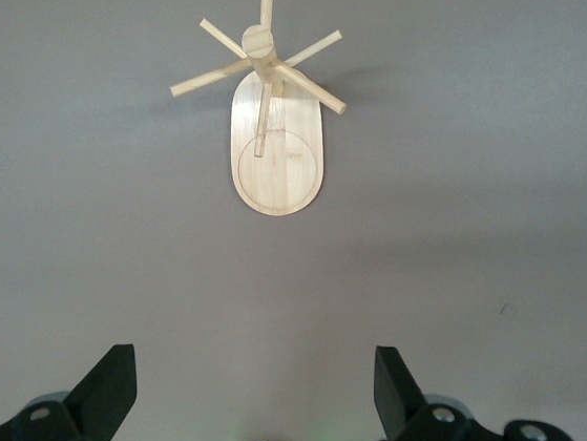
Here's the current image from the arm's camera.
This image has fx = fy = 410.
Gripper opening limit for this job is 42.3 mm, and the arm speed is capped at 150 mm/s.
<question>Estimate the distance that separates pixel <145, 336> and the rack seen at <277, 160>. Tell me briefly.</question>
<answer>Estimated: 0.371 metres.</answer>
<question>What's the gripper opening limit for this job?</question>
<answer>The gripper opening limit is 42.3 mm.</answer>
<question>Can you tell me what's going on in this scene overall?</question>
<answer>A pale wooden stand with several pegs sits on a plain grey surface, seen from above. Two dark gripper fingers reach in from the bottom corners, with nothing held between them.</answer>
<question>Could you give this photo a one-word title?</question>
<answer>Pegs</answer>
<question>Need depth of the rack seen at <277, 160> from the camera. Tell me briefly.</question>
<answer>Somewhere near 0.613 metres.</answer>
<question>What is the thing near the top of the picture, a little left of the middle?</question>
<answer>It looks like a light wooden stand with pegs sticking out of a central post on a rounded base.</answer>
